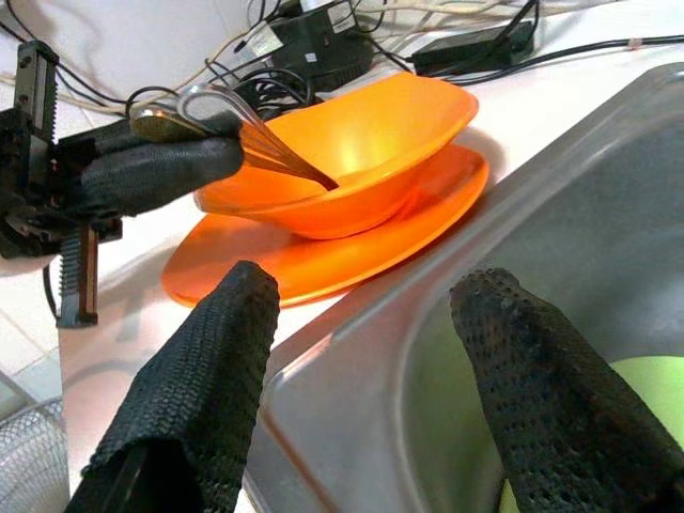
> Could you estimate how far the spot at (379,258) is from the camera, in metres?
Estimated at 0.234 m.
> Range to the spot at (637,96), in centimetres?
Roughly 31.1 cm.
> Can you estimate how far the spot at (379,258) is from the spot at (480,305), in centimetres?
Around 14.6 cm, point to point.
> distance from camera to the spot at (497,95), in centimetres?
It's about 40.9 cm away.
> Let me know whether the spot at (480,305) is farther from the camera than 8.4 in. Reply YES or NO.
NO
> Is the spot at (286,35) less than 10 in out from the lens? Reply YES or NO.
NO
